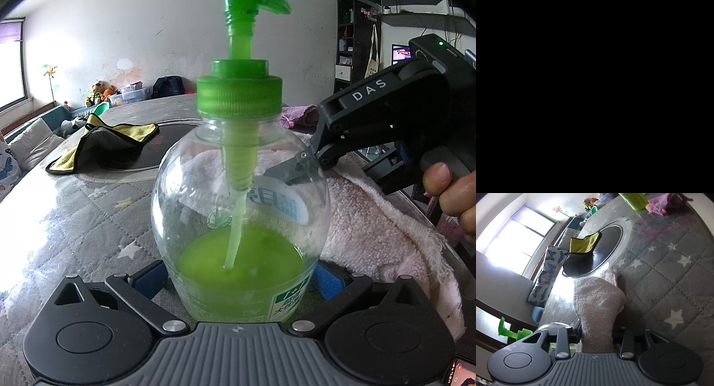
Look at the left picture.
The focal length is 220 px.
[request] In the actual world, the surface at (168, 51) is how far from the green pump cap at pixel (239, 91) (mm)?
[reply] 2572 millimetres
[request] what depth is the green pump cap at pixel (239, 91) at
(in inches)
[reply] 2.5 inches
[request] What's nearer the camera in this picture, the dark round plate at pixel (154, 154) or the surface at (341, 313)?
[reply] the surface at (341, 313)
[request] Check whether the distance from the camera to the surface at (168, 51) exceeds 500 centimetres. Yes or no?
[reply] no
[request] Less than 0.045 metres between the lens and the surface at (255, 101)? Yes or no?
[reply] no
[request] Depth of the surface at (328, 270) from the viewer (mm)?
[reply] 110 millimetres
